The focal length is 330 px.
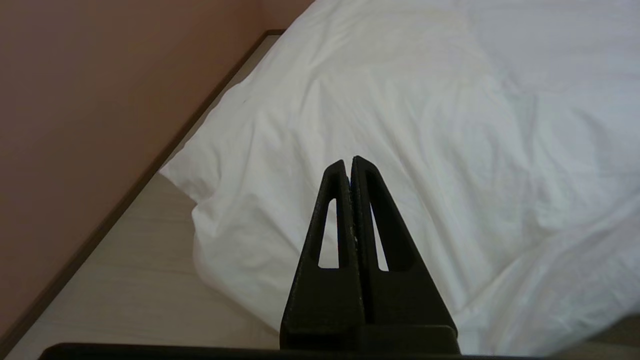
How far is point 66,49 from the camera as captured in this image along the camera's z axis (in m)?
1.01

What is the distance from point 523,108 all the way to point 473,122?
7.0cm

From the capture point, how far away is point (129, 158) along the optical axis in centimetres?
125.8

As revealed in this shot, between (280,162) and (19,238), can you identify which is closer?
(280,162)

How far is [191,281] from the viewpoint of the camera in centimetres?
95.9

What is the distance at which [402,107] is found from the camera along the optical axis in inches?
18.05

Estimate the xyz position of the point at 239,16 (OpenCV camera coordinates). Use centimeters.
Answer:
(-54.3, -107.1, 210.4)

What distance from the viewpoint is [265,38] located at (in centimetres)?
253.3

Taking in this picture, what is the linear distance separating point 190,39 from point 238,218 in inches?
57.53

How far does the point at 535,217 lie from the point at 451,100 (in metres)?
0.19

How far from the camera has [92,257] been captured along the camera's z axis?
1.06 metres

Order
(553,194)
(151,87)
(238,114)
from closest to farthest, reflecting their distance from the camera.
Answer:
(553,194) < (238,114) < (151,87)

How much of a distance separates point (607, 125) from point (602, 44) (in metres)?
0.23

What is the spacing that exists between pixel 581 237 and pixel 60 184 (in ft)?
4.16

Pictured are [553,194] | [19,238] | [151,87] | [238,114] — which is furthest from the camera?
[151,87]

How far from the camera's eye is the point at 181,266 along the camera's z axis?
3.273ft

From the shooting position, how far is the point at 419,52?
0.57 metres

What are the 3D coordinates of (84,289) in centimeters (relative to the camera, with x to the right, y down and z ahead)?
(-72.7, 32.9, 98.1)

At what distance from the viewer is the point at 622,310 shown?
12.32 inches

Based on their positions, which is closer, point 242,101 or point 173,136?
point 242,101

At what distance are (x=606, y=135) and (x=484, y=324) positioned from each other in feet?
0.90

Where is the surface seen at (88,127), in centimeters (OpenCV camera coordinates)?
(-78.9, -18.3, 108.5)

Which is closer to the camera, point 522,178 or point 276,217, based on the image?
point 522,178
